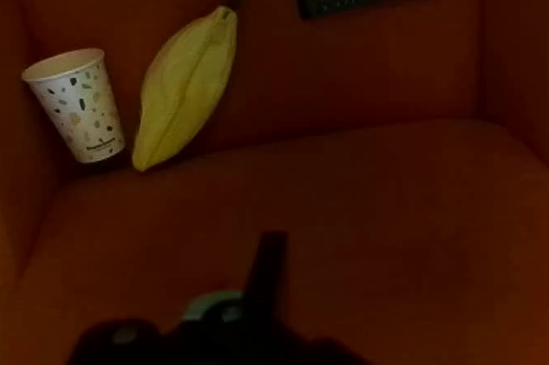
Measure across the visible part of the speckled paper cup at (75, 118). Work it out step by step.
Real span ≈ 12.5 cm
Opposite edges: (60, 55), (86, 162)
Span in the image = √((86 - 60)² + (162 - 55)²) = 110 px
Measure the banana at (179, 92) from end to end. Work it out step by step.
Real span ≈ 21.2 cm
Opposite edges: (140, 170), (223, 5)
Span in the image = √((223 - 140)² + (170 - 5)²) = 185 px
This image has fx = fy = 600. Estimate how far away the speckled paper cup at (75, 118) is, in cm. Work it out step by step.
Depth = focal length × real span / span in the image = 600 × 12.5 / 110 = 68.2 cm
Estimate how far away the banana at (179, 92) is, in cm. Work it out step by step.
Depth = focal length × real span / span in the image = 600 × 21.2 / 185 = 68.8 cm
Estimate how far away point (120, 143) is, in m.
0.710
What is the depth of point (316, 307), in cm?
50.6
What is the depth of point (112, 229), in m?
0.623
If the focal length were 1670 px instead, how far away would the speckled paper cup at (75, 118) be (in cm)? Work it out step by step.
Depth = focal length × real span / span in the image = 1670 × 12.5 / 110 = 189.8 cm
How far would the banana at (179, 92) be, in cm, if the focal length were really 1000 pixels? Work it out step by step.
Depth = focal length × real span / span in the image = 1000 × 21.2 / 185 = 114.6 cm
